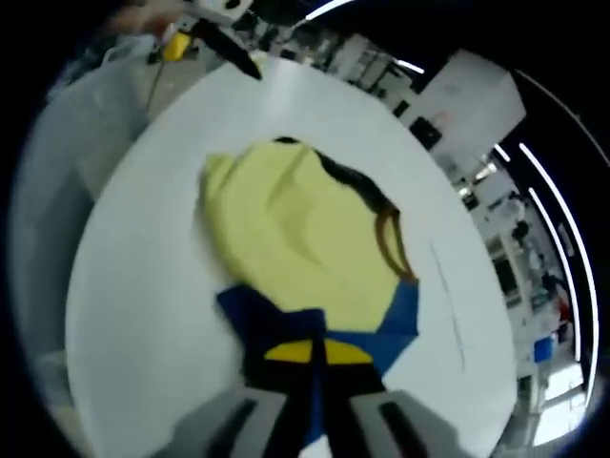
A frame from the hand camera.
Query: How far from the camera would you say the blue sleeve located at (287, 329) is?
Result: 5.2 in
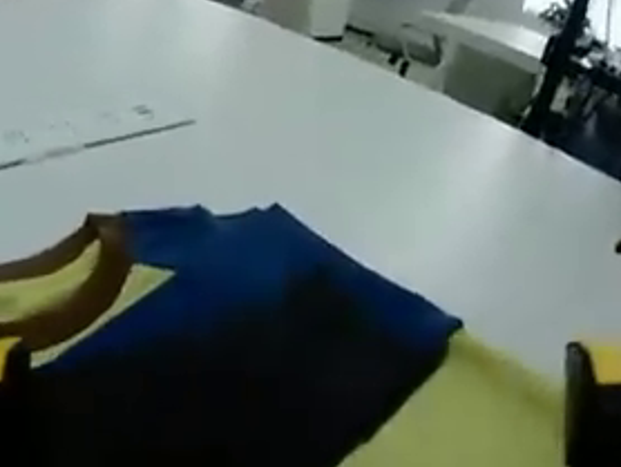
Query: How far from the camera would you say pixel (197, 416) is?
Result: 7.2 in
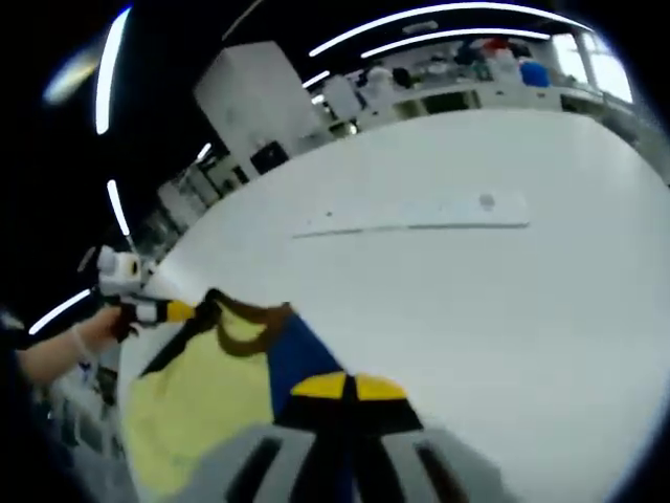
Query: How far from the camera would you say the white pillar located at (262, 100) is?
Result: 72.2 in
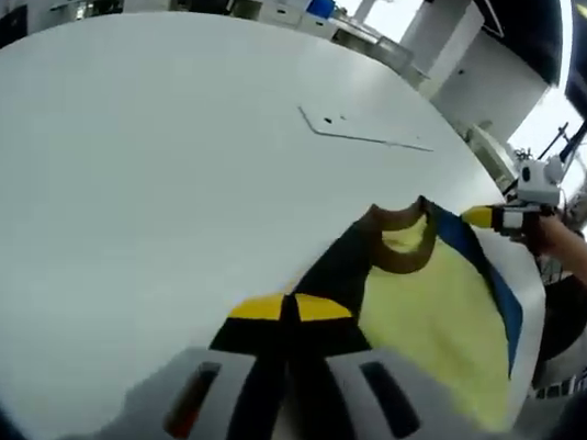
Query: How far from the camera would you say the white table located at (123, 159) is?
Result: 5.7 in
